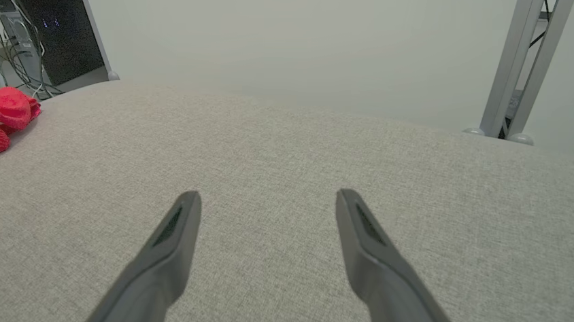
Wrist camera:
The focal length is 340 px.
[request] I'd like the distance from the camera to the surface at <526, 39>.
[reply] approx. 517 millimetres
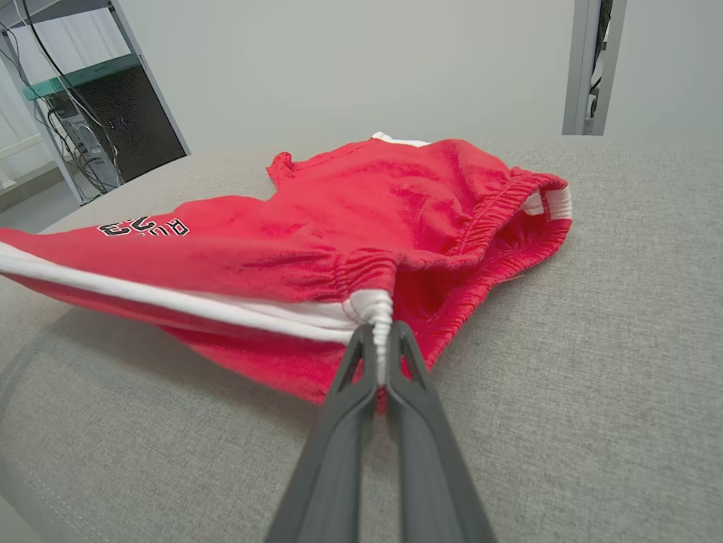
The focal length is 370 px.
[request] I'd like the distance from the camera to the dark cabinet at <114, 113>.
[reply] approx. 1587 millimetres
